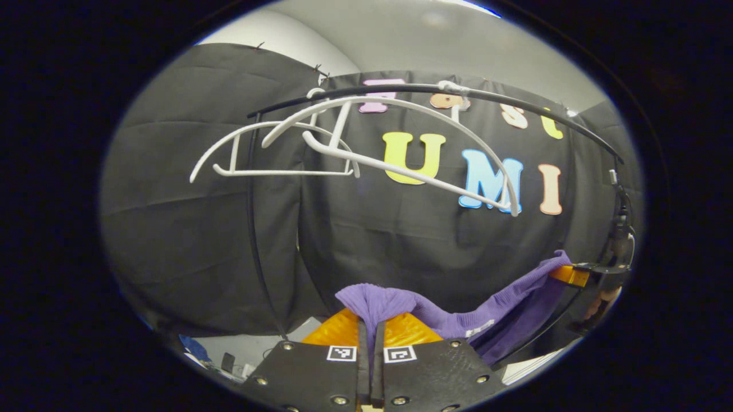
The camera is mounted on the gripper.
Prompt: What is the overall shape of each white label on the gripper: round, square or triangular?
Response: Square

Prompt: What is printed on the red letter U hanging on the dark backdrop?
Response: The letter U is yellow-green, not red, and looks plain.

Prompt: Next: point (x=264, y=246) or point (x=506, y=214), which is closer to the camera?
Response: point (x=506, y=214)

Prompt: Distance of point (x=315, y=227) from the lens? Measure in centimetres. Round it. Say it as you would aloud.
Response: ninety-nine centimetres

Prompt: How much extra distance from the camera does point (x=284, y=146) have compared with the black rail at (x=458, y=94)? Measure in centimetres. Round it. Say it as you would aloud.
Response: seventy-three centimetres

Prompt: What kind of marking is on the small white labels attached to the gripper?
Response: Black-and-white square marker patterns

